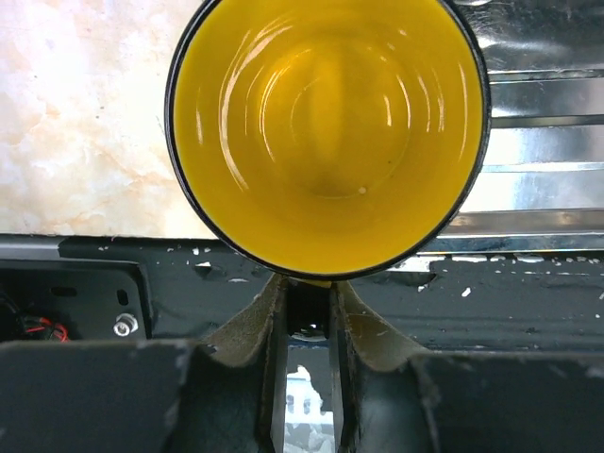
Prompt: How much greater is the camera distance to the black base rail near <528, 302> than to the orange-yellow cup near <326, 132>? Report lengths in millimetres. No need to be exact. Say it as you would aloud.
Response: Fifty-seven millimetres

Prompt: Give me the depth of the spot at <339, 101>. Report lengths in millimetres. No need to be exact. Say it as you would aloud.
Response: One hundred fifty-three millimetres

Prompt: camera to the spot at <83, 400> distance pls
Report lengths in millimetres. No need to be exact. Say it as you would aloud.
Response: Thirty-one millimetres

